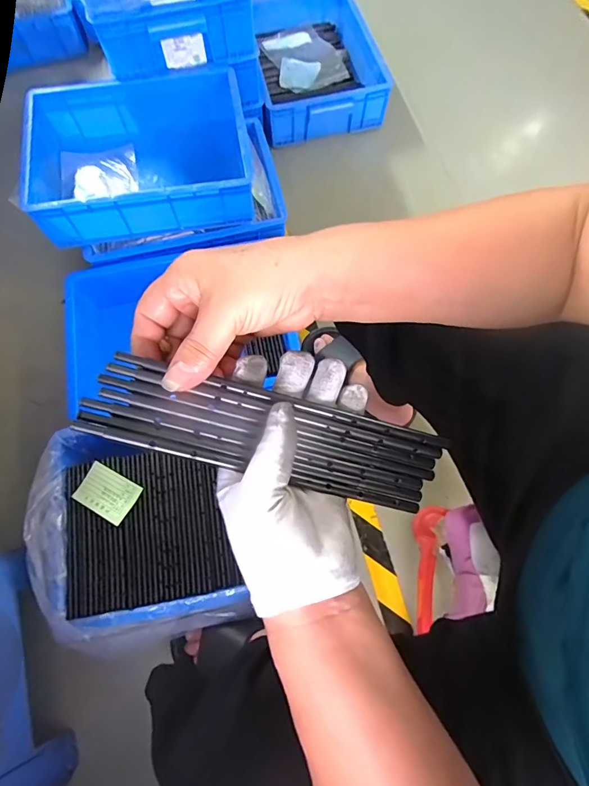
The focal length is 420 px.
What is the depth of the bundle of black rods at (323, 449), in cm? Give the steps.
Edges: (98, 391), (434, 479)
Physical size: about 22.0 cm
Apparent size = sqrt((434 - 98)^2 + (479 - 391)^2) = 347 px
Distance from the camera = focal length * physical size / apparent size = 420 * 22.0 / 347 = 26.6 cm
